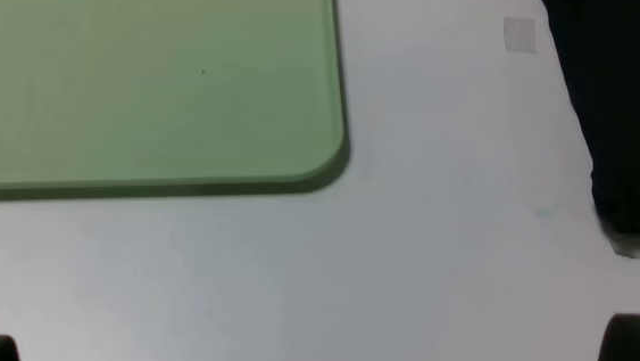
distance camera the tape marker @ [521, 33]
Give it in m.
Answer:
0.452 metres
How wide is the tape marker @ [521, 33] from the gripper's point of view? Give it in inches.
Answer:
0.7 inches
